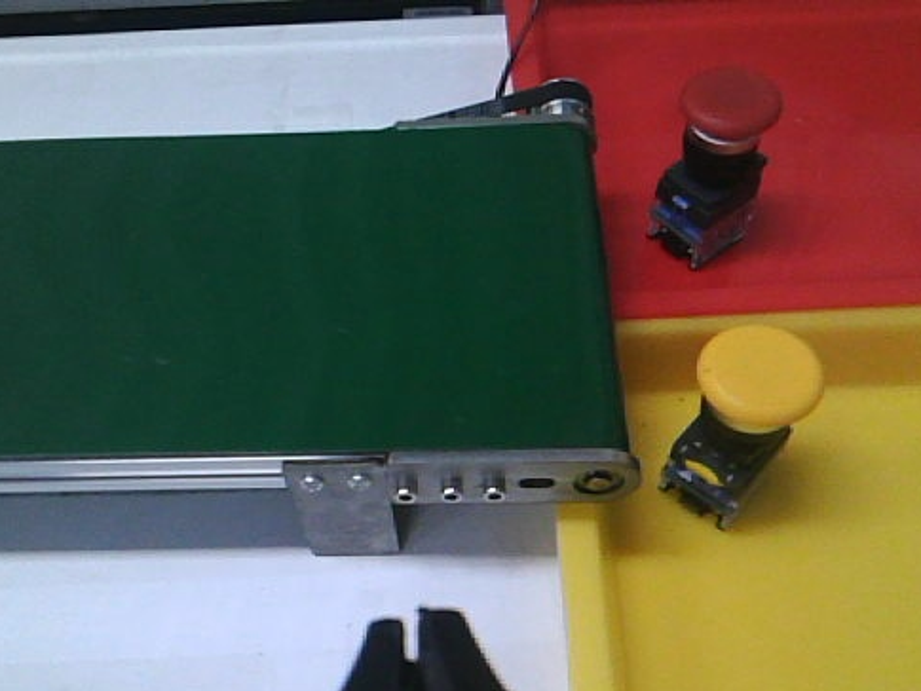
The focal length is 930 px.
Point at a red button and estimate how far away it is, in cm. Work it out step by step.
Location: (732, 103)
Edges: (680, 104), (781, 104)
Apparent size = 781 - 680 = 101 px
True size ≈ 3.7 cm
Distance = focal length * true size / apparent size = 930 * 3.7 / 101 = 34.1 cm
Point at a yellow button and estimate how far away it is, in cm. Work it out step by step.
Location: (758, 371)
Edges: (704, 393), (817, 361)
Apparent size = sqrt((817 - 704)^2 + (393 - 361)^2) = 117 px
True size ≈ 3.7 cm
Distance = focal length * true size / apparent size = 930 * 3.7 / 117 = 29.4 cm
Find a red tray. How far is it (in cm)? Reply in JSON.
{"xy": [893, 179], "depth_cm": 44.0}
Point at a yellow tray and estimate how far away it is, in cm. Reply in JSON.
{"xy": [796, 684], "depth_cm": 31.9}
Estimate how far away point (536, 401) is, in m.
0.303
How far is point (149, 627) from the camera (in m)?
0.345
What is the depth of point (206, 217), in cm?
35.3
